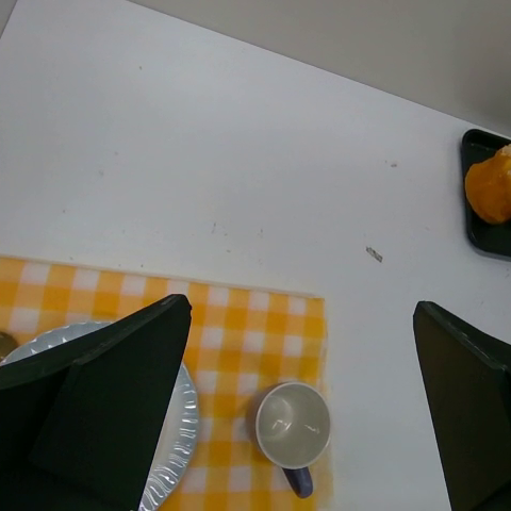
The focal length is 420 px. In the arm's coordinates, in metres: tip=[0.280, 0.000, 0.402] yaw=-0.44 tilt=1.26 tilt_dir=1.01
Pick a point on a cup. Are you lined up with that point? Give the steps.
Cup: pixel (289, 415)
Where the gripper would land if lowered vertically: (193, 379)
Offset right in the picture ≈ 0.107 m
Offset up in the picture ≈ -0.038 m
Picture right, in the arm's axes = (cos(yaw), sin(yaw)) = (cos(-0.44), sin(-0.44)) = (0.905, -0.426)
Picture up, in the arm's axes = (-sin(yaw), cos(yaw)) = (0.426, 0.905)
Move = offset right * picture right + offset up * picture up = 0.107 * (0.905, -0.426) + (-0.038) * (0.426, 0.905) = (0.081, -0.080) m
New position = tip + move = (0.280, 0.000) + (0.081, -0.080) = (0.361, -0.080) m
Length of the move = sqrt(0.081^2 + (-0.080)^2) = 0.114 m
Lined up (within 0.02 m)? 0.114 >= 0.02, so no
